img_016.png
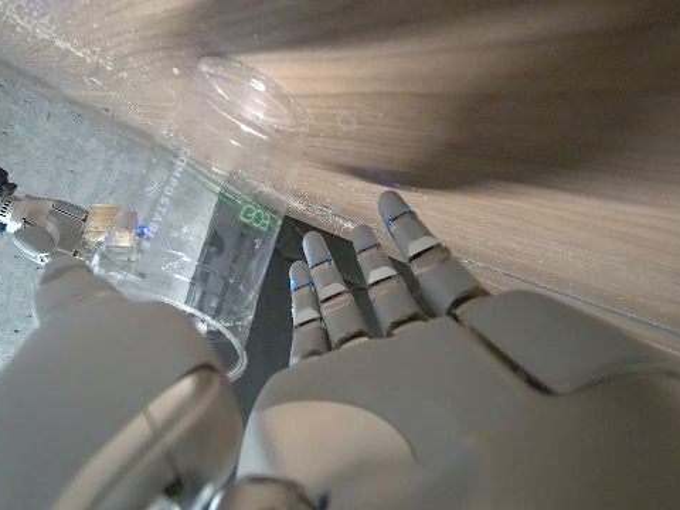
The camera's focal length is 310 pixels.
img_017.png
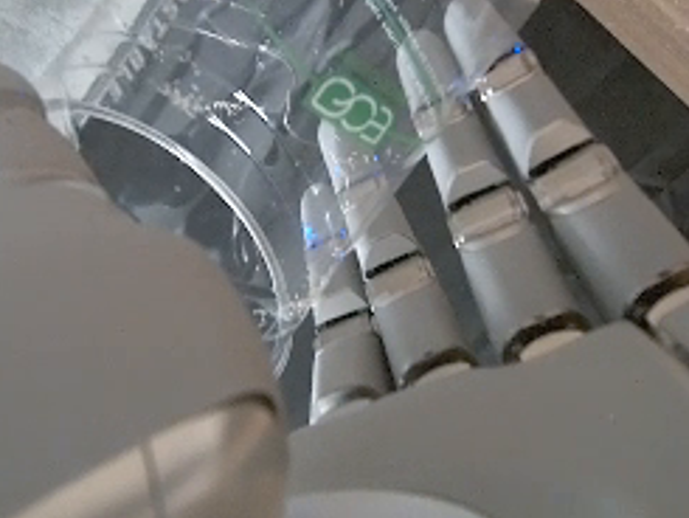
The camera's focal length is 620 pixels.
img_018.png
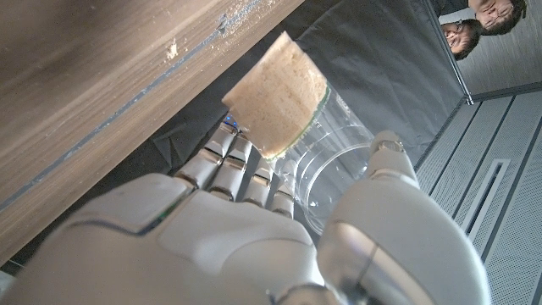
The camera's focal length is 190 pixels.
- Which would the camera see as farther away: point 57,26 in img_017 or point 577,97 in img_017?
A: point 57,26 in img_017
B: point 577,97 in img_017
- A: point 57,26 in img_017
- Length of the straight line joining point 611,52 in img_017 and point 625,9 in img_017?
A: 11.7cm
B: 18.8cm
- A: 11.7cm
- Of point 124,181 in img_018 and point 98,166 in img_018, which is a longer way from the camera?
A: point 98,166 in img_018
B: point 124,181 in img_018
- B: point 124,181 in img_018
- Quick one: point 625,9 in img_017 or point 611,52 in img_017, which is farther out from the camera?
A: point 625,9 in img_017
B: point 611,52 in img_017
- B: point 611,52 in img_017
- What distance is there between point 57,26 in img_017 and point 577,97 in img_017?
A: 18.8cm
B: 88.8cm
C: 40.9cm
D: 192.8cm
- B: 88.8cm
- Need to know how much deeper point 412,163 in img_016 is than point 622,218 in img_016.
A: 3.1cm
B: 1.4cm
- A: 3.1cm
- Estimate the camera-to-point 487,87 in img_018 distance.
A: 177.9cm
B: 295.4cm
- A: 177.9cm
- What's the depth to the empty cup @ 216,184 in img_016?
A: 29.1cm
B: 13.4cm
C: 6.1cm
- B: 13.4cm
